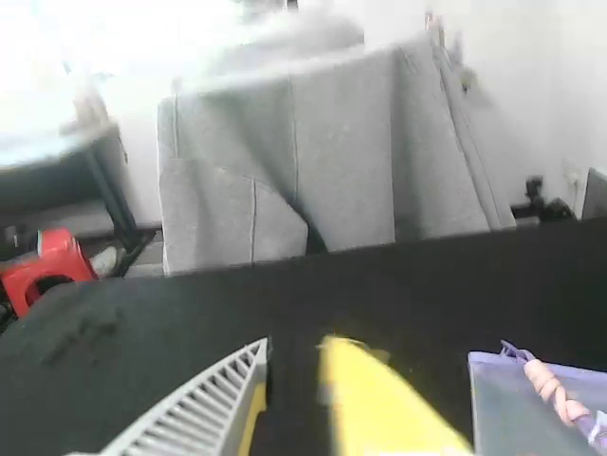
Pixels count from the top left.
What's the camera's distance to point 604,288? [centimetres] 40.1 centimetres
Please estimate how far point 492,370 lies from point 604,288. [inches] 6.1 inches
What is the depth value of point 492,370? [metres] 0.344 metres
